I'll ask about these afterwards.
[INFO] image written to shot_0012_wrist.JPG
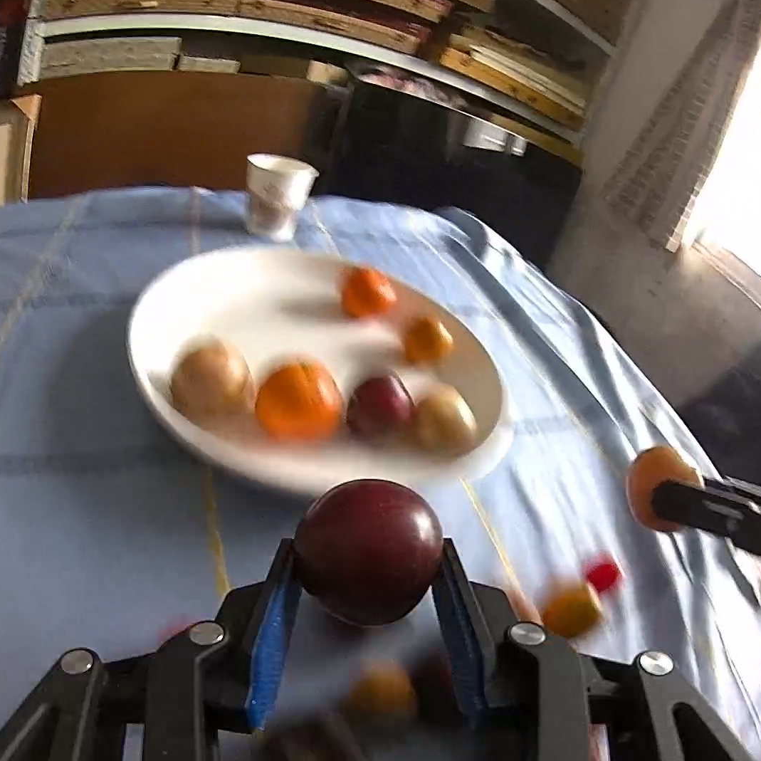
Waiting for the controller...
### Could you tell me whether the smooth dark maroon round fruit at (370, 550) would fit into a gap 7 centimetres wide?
yes

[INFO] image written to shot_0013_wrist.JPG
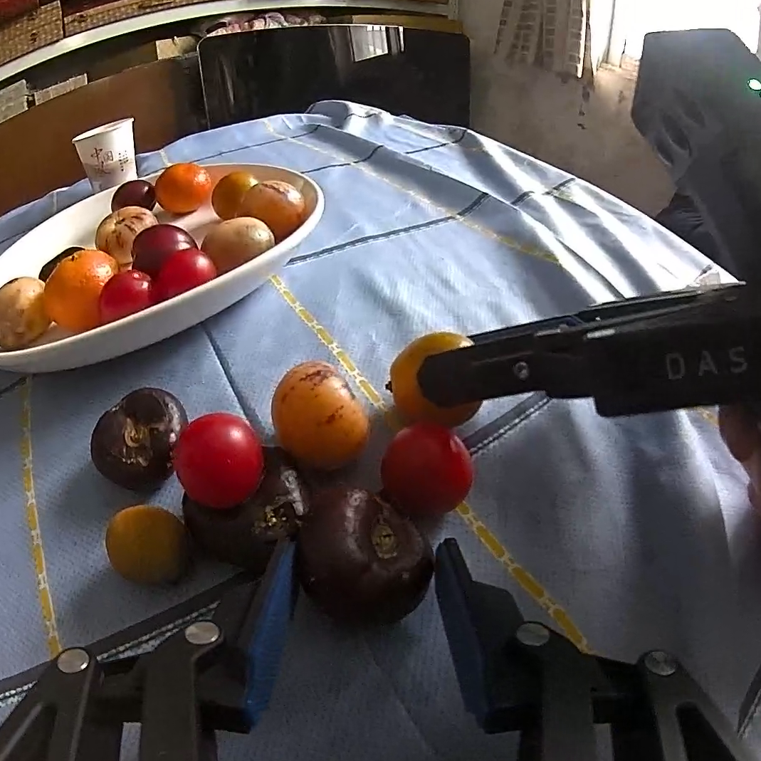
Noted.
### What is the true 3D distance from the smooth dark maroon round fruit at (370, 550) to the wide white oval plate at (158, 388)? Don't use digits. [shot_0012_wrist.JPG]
seventeen centimetres

